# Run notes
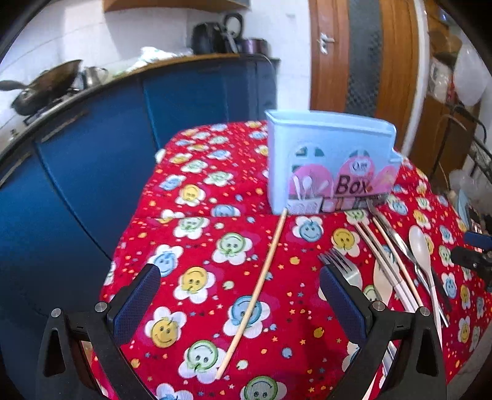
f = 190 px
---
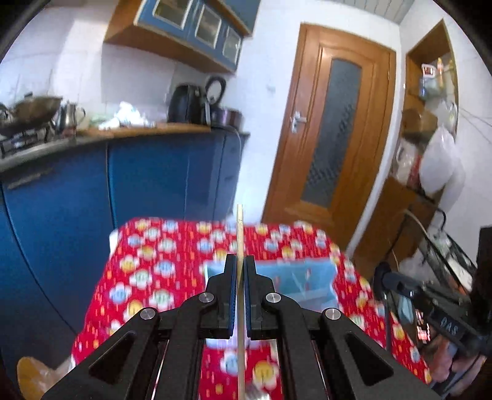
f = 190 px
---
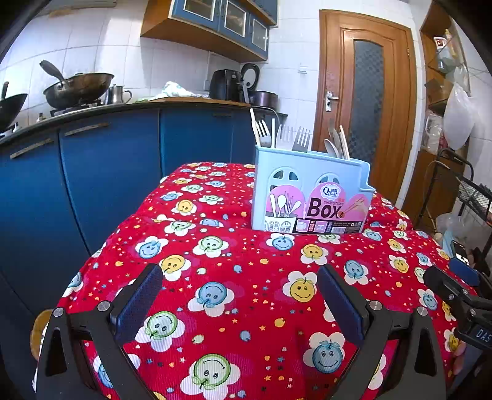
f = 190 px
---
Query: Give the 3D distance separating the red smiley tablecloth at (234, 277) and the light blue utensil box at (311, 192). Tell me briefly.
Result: That's roughly 141 millimeters.
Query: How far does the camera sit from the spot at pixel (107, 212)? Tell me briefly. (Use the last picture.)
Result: It's 537 millimeters away.
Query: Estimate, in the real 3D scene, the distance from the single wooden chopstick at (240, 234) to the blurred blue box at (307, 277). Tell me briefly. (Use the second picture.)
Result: Roughly 197 millimeters.
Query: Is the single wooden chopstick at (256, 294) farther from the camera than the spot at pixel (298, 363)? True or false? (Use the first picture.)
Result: True
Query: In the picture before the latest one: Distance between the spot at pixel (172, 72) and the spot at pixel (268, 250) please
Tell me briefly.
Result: Straight line: 1396 millimeters.
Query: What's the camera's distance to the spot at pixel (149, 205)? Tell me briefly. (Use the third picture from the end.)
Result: Maybe 256 millimeters.
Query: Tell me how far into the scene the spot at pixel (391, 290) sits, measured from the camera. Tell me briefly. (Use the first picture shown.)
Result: I'd estimate 132 millimeters.
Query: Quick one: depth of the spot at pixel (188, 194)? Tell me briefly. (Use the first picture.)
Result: 262 millimeters, roughly.
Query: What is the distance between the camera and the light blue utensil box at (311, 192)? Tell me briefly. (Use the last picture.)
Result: 232 millimeters from the camera.
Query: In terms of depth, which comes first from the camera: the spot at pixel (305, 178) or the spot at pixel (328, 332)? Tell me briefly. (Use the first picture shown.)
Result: The spot at pixel (328, 332), it seems.
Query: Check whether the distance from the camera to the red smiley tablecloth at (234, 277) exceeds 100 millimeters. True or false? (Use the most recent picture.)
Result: True
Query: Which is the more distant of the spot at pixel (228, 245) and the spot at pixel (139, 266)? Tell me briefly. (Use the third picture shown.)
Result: The spot at pixel (228, 245) is further.
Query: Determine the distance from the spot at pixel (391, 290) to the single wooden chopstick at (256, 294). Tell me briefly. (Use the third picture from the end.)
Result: Close to 137 millimeters.
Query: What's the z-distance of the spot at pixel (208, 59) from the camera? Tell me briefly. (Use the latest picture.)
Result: 1144 millimeters, roughly.
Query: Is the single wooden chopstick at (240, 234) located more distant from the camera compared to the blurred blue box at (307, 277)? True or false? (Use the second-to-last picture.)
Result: False
